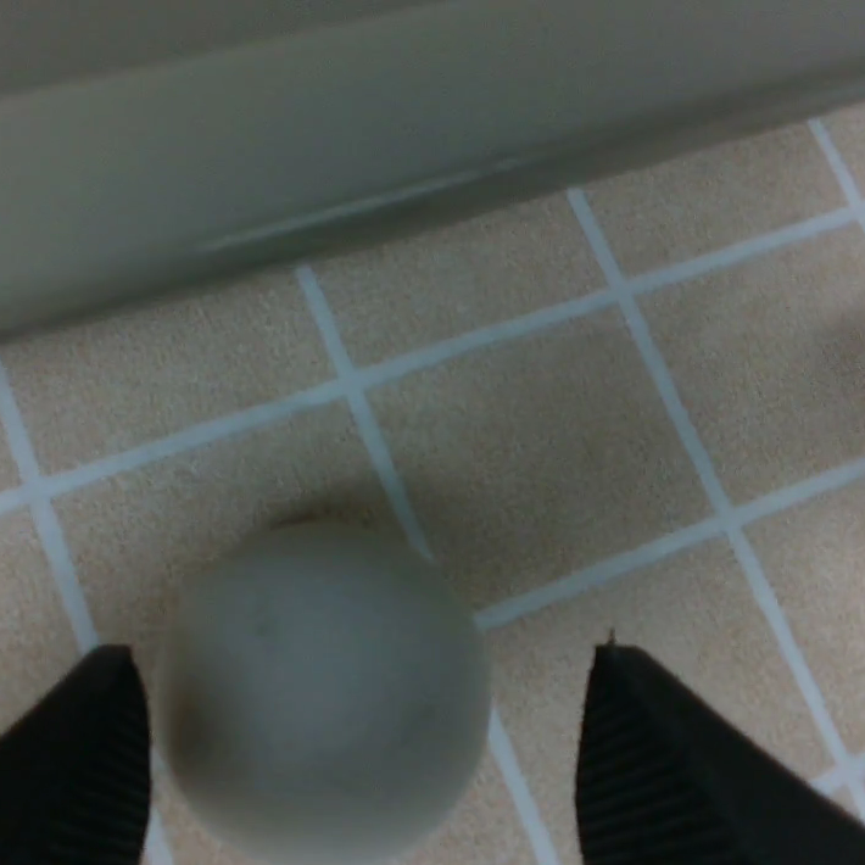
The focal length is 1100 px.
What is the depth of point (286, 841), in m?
0.11
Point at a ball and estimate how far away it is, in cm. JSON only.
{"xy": [323, 665], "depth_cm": 10.8}
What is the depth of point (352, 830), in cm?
10.7
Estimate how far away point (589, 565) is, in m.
0.16
